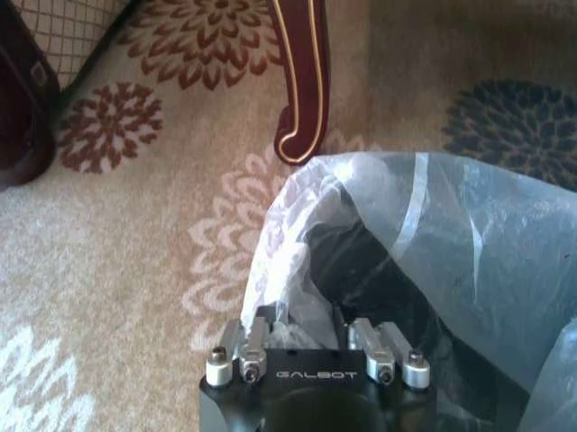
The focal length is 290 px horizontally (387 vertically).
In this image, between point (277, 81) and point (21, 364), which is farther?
point (277, 81)

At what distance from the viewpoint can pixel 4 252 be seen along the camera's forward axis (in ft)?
1.752

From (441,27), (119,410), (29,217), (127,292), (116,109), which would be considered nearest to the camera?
(119,410)

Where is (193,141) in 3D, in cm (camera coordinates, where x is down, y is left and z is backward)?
(-12.7, 22.7, -66.2)

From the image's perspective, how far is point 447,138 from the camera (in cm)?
63.4

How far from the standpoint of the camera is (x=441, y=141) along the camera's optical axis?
24.74 inches

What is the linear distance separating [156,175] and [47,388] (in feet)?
1.078

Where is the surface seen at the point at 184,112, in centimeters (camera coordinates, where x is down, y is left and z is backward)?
(-19.1, 26.6, -71.1)

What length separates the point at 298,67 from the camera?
0.490m

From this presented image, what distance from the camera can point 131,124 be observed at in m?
0.694

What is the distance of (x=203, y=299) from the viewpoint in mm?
495

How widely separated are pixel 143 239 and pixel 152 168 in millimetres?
140

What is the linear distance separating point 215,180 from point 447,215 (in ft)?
1.597

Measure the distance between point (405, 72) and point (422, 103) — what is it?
0.304 ft

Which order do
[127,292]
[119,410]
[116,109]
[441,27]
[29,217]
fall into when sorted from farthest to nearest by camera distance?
[441,27] → [116,109] → [29,217] → [127,292] → [119,410]

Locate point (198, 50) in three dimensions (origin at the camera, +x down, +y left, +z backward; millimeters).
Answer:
(-354, 270, -830)

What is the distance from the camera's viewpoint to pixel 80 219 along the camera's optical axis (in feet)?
1.870

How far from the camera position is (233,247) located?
54.0 cm

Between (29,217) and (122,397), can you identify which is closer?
(122,397)

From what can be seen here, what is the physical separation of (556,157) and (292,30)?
581mm

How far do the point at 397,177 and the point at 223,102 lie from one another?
0.599m

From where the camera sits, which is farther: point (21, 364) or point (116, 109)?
point (116, 109)

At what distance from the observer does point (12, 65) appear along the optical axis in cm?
51.8
